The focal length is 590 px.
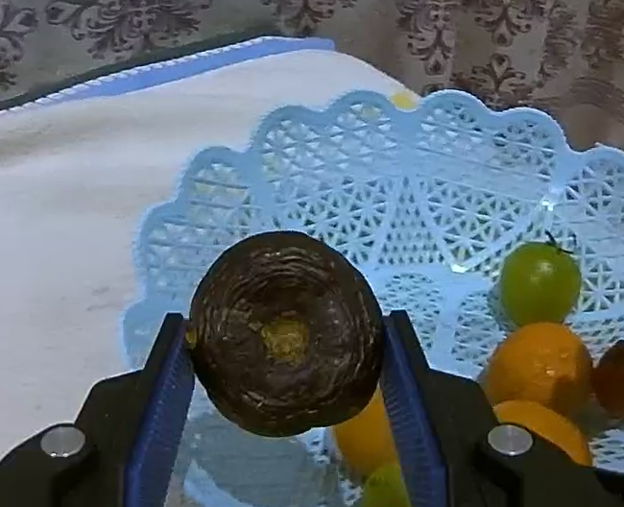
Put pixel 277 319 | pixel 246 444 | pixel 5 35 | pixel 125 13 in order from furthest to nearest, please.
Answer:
1. pixel 125 13
2. pixel 5 35
3. pixel 246 444
4. pixel 277 319

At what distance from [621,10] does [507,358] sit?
791 millimetres

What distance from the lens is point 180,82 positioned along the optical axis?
35.1 cm

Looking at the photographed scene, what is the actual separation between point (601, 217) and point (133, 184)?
218 mm

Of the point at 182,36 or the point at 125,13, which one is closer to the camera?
the point at 125,13

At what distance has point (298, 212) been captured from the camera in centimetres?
24.3

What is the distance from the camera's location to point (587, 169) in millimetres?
235

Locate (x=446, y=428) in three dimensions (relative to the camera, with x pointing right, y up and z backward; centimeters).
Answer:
(2.1, -2.7, -8.7)

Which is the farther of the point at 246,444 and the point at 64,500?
the point at 246,444

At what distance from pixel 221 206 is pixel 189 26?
283mm

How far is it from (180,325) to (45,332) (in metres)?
0.137

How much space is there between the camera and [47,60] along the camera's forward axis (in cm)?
39.5

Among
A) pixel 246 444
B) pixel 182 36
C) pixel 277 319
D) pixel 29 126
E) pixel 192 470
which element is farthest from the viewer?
pixel 182 36

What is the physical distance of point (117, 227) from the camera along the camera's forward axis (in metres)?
0.261

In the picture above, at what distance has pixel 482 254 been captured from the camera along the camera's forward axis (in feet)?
0.830

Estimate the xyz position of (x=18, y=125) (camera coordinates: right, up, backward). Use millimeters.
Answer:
(-167, 70, -302)

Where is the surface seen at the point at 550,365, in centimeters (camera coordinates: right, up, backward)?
(7.8, -3.8, -18.0)

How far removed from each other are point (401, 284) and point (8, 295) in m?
0.170

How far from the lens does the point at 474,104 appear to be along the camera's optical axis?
0.250 m

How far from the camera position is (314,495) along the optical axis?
167 mm

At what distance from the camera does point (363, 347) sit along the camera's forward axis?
4.40 inches

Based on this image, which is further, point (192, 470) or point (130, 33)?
point (130, 33)
